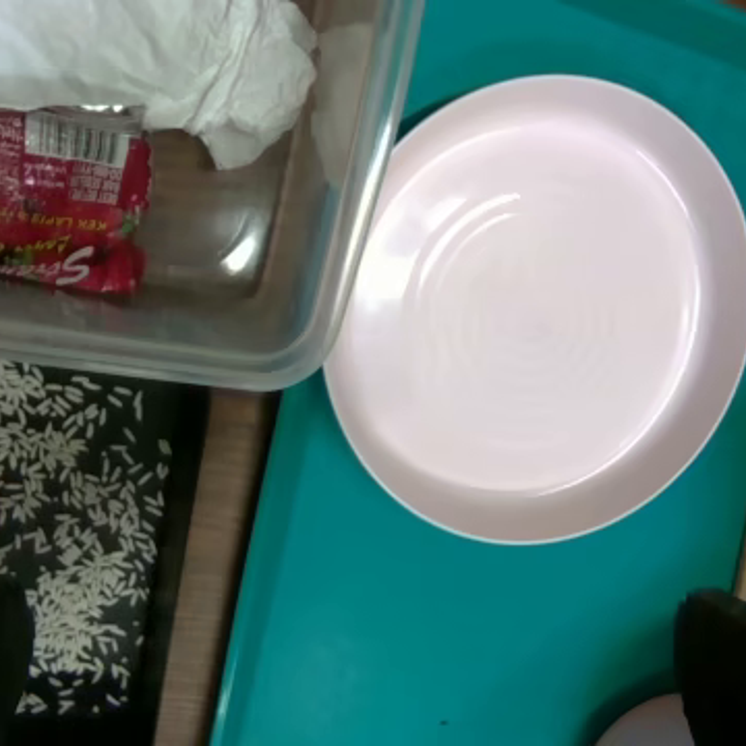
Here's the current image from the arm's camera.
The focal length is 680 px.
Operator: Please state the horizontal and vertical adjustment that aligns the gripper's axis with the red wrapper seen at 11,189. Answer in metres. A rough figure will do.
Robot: Move 0.12 m to the left and 0.03 m up.
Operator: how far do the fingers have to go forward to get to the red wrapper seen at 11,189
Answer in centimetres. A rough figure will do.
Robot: About 16 cm, forward only.
